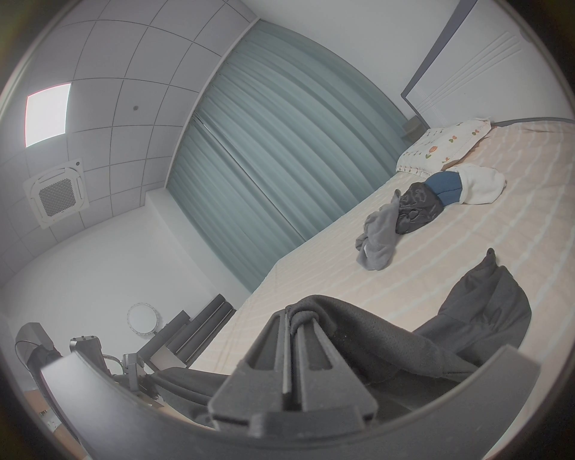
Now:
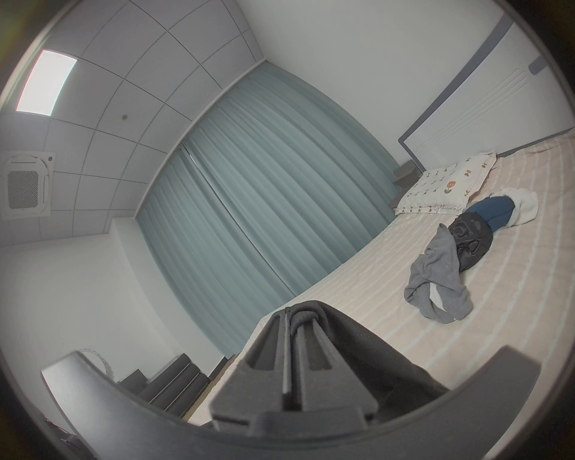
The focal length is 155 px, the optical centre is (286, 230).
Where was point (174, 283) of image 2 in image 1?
[208, 237]
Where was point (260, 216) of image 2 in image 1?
[272, 173]
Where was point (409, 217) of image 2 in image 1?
[401, 176]
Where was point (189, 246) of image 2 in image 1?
[216, 204]
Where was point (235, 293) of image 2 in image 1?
[258, 240]
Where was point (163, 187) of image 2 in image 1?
[185, 157]
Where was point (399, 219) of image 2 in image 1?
[395, 177]
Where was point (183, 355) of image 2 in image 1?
[219, 295]
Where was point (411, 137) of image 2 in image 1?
[411, 93]
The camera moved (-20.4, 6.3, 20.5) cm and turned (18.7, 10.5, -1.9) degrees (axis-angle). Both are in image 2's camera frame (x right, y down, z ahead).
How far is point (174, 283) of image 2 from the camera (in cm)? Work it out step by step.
Same point in image 1: (208, 237)
Lens distortion: too large to triangulate
Depth: about 198.8 cm
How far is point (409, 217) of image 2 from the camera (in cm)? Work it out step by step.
Same point in image 1: (401, 176)
Lens distortion: too large to triangulate
Depth: about 87.1 cm
